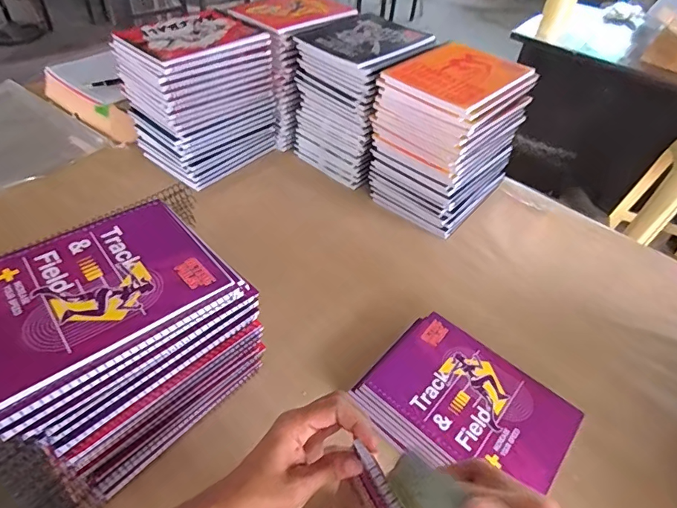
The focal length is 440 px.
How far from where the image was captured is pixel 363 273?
0.696 meters

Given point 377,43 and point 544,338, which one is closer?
point 544,338

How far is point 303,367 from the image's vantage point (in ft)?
1.961

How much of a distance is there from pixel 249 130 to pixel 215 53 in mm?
179

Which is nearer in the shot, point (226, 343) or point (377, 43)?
point (226, 343)

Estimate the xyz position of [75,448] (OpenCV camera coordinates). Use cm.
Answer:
(-21.7, 15.9, 36.8)

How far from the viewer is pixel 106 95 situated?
0.942 metres

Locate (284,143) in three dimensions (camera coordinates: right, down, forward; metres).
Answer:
(-0.117, -0.237, 0.940)

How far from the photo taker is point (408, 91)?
0.668 m

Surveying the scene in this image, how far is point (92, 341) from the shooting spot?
0.347 metres

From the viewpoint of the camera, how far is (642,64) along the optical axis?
1994 millimetres

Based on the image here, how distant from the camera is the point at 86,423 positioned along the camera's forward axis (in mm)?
365

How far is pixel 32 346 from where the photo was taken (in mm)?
338

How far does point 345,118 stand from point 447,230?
0.268m

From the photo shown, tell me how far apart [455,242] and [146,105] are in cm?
57.8

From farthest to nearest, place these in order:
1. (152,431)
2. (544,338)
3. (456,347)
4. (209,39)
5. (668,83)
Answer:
(668,83), (209,39), (544,338), (456,347), (152,431)

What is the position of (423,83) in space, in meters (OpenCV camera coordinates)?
(0.129, -0.260, 0.671)

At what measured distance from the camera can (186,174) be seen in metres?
0.799

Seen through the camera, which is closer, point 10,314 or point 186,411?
point 10,314

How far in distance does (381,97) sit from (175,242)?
0.424 meters

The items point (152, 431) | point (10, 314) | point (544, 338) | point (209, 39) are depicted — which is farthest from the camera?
point (209, 39)

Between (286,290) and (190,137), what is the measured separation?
1.069ft

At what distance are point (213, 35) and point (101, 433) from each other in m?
0.652
